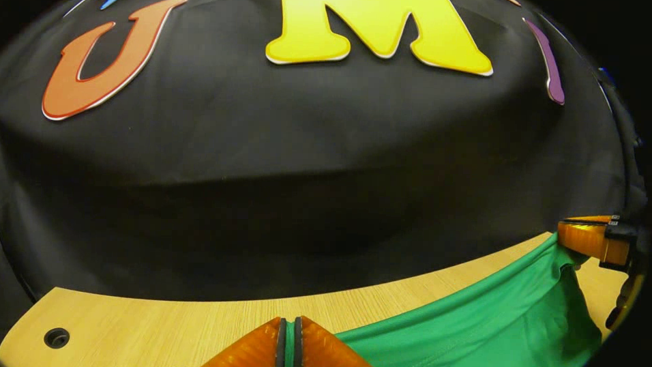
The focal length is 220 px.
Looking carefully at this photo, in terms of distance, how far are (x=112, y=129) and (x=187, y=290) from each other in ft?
0.920

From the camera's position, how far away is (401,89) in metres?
0.257

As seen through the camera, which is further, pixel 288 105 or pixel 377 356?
pixel 288 105

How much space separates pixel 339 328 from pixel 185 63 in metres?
0.394

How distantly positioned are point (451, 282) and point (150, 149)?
0.442 metres

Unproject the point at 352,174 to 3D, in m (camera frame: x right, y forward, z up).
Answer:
(0.032, 0.264, 0.013)

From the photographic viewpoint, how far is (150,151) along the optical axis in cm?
19.4

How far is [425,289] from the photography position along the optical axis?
0.237m

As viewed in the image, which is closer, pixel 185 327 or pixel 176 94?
pixel 185 327

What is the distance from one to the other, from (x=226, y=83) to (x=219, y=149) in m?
0.094

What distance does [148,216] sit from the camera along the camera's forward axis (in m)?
0.214

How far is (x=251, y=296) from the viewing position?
25.5 centimetres

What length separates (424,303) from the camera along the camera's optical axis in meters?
0.211

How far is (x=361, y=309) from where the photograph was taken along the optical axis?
212 millimetres

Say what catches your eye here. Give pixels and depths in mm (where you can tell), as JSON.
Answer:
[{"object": "worktop", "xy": [142, 339], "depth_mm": 111}, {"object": "green shirt", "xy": [468, 353]}]

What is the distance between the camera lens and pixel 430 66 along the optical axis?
0.258m

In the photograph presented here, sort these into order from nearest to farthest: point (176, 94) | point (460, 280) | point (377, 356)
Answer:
1. point (377, 356)
2. point (176, 94)
3. point (460, 280)

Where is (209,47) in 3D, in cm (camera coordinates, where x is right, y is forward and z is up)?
(-13.7, 20.1, 20.8)
